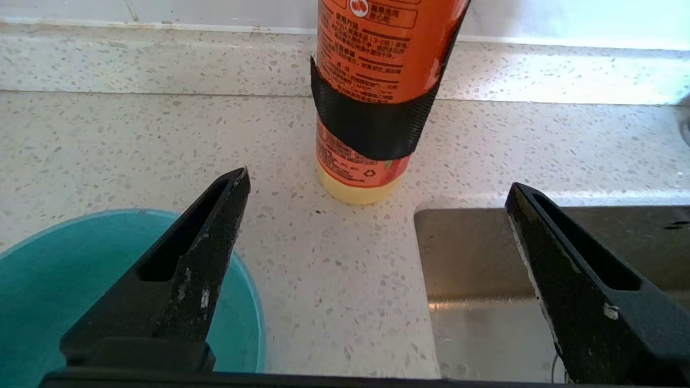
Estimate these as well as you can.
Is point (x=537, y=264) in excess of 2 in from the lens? yep
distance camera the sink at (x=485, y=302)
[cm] The sink at (x=485, y=302) is at a depth of 38.6 cm.
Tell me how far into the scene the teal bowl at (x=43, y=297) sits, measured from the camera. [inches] The teal bowl at (x=43, y=297) has a depth from the camera of 5.9 in.
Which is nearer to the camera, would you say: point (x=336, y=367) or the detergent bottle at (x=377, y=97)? Checking point (x=336, y=367) against the detergent bottle at (x=377, y=97), the one with less depth is the detergent bottle at (x=377, y=97).
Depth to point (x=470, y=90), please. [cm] The distance between the lens and point (x=470, y=90) is 27.2 cm.
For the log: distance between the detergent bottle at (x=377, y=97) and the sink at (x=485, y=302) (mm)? In the real scene, the detergent bottle at (x=377, y=97) and the sink at (x=485, y=302) are separated by 323 mm, point to point.
